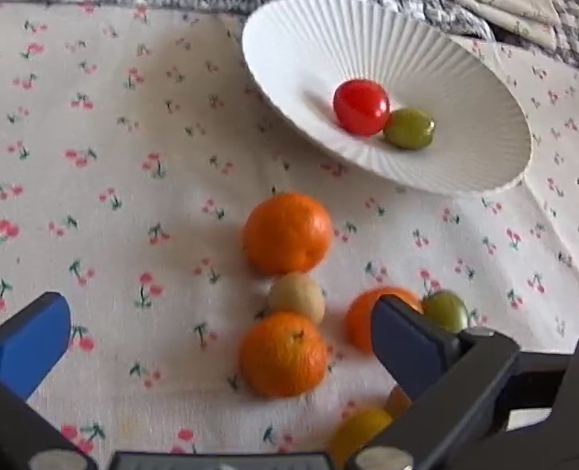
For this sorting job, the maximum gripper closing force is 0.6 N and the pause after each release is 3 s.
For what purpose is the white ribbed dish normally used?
Holding or serving food

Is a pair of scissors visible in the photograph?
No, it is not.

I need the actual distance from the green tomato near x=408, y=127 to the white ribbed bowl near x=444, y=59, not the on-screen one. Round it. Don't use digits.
eleven centimetres

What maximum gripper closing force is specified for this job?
0.6 N

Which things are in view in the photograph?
White ribbed dish, small round fruits, patterned cloth, gripper fingers

